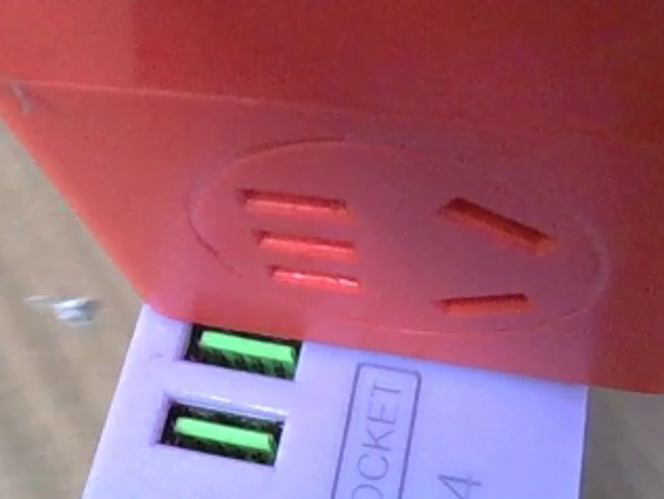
What's the camera's distance to the spot at pixel [264, 361]? Give it in cm.
=> about 8.3 centimeters
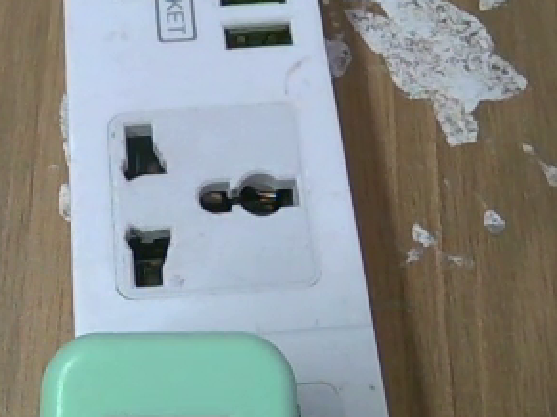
What's the camera's distance to the spot at pixel [345, 192]? Give it in cm.
=> about 13.3 centimeters
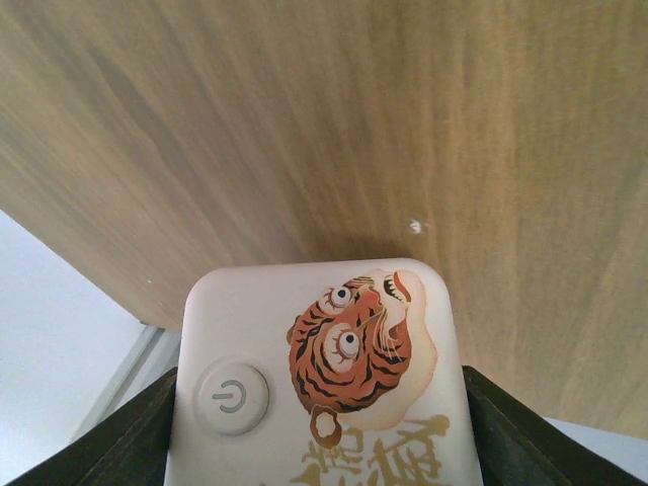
What's the camera's distance to the spot at pixel [481, 264]? Give it in cm.
=> about 9.4 centimeters
